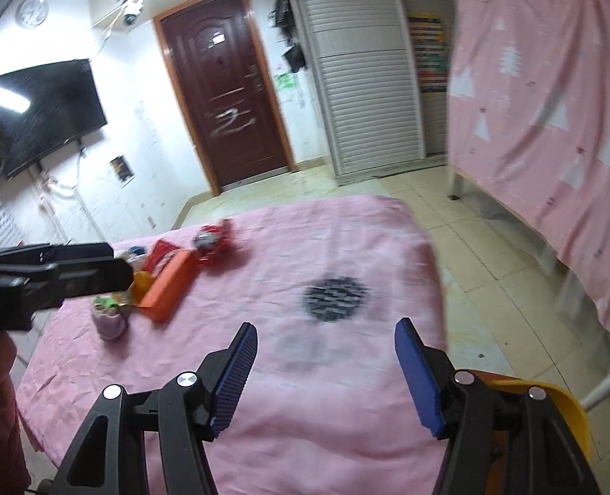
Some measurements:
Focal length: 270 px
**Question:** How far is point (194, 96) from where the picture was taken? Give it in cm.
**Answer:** 207.5

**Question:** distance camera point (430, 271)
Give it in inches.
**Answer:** 8.7

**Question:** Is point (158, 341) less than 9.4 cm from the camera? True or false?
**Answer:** False

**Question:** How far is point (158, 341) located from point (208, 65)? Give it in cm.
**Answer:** 255.7

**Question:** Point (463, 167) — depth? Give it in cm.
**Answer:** 134.4

